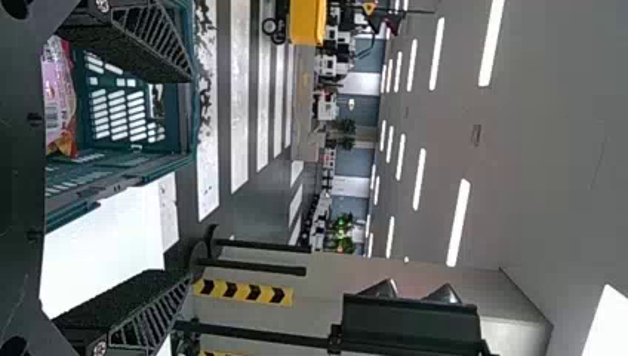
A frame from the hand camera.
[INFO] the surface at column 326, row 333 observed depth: 2.50 m
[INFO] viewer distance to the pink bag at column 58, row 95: 0.33 m
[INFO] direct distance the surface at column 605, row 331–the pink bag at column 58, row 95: 2.66 m
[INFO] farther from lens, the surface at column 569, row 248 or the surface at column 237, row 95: the surface at column 237, row 95
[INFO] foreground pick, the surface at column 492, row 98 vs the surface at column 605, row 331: the surface at column 605, row 331
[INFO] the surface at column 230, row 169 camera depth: 3.16 m
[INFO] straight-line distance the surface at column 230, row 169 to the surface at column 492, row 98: 2.91 m
